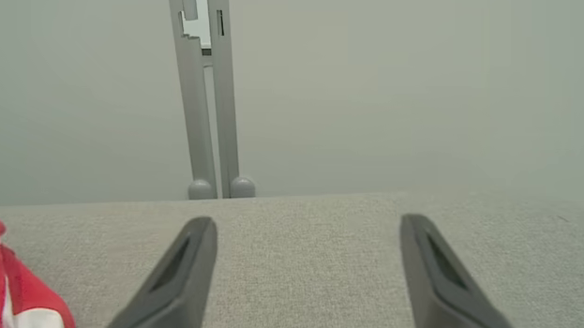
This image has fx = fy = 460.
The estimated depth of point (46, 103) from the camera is 27.5 inches.
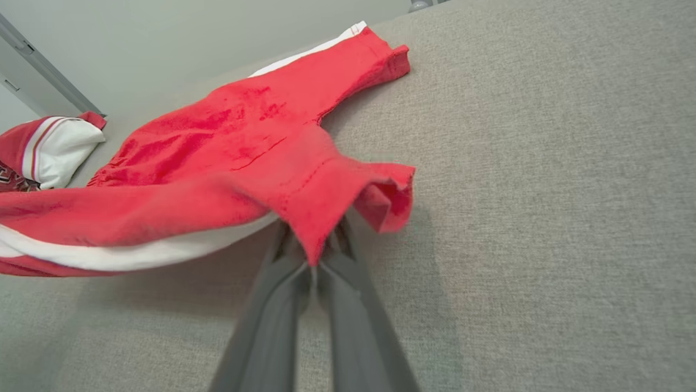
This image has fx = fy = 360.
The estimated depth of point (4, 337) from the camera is 12.4 inches.
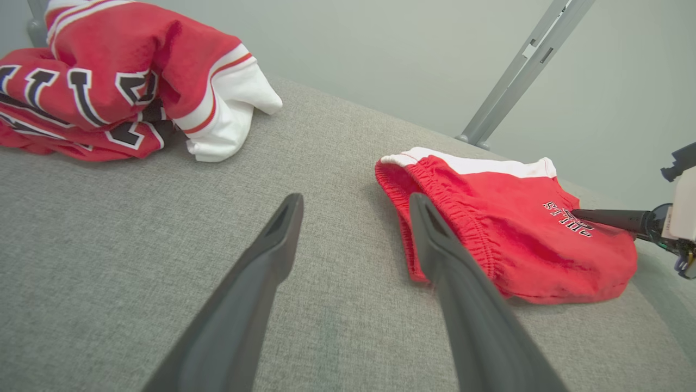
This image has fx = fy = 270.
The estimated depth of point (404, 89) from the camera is 25.8 inches.
